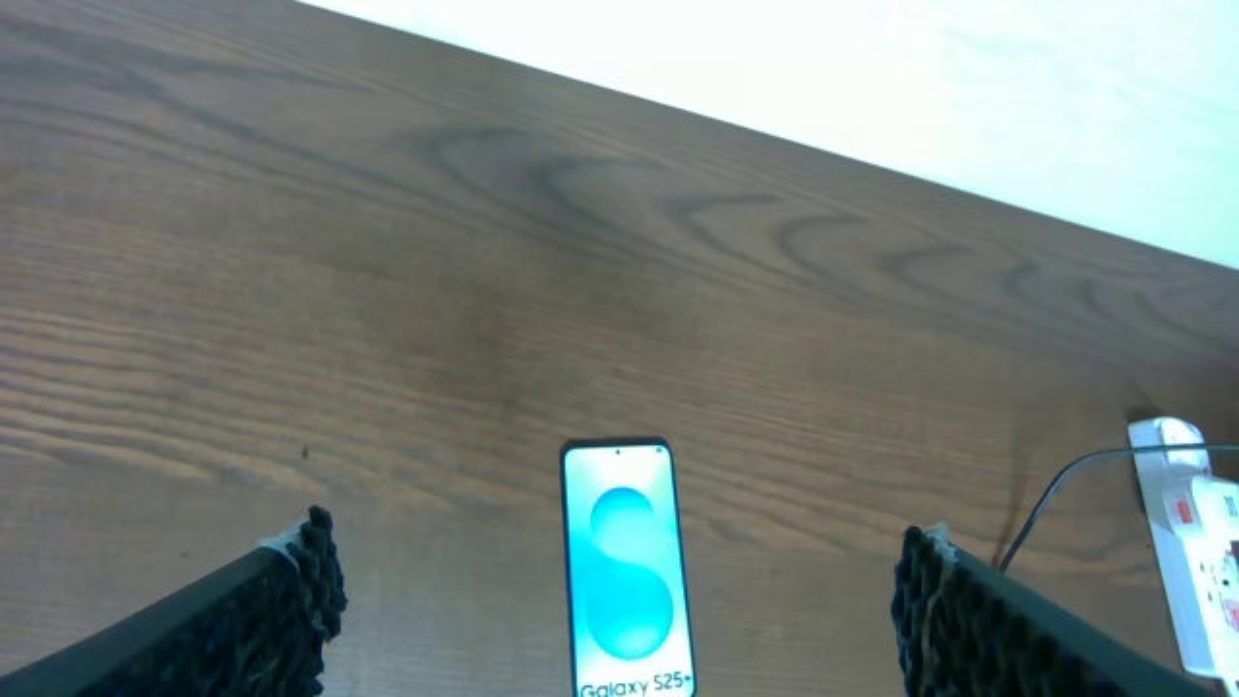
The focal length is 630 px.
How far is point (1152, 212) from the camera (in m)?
0.621
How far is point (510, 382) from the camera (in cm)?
41.6
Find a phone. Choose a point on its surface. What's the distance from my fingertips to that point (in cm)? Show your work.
Where the fingertips would meet: pixel (618, 571), depth ≈ 9.5 cm
Phone: pixel (630, 628), depth ≈ 38.0 cm
Ahead = object depth - fingertip depth = 38.0 - 9.5 = 28.5 cm
Right of the fingertips ≈ 0.4 cm
Down from the fingertips ≈ 13.5 cm
Total distance = √(ahead² + right² + down²) = √(28.5² + 0.4² + 13.5²) = 31.5 cm
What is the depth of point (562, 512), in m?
0.398
